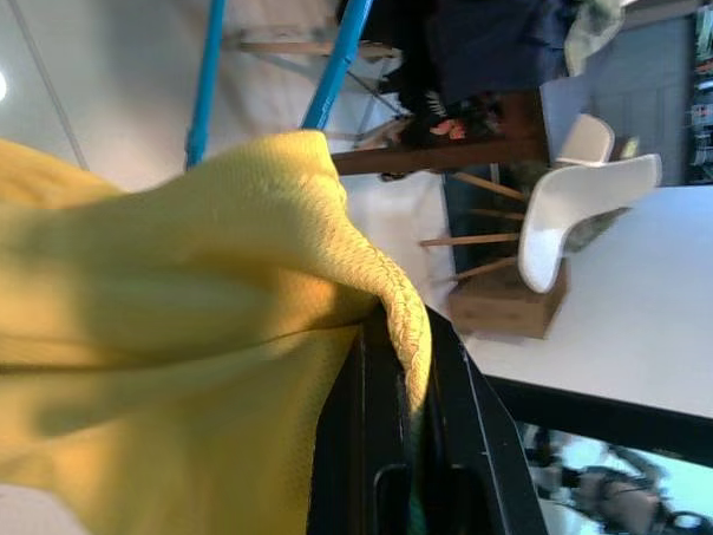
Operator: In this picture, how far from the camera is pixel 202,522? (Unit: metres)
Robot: Pixel 202,522 sits about 0.107 m away.
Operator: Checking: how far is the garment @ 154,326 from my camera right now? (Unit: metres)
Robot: The depth is 0.114 m.
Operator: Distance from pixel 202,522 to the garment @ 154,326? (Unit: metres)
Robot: Around 0.046 m, point to point.
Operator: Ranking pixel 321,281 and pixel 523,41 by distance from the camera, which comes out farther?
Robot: Pixel 523,41 is more distant.
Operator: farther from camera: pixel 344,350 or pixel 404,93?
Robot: Pixel 404,93, by depth.
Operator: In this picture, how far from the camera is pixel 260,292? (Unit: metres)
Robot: Estimated at 0.102 m.
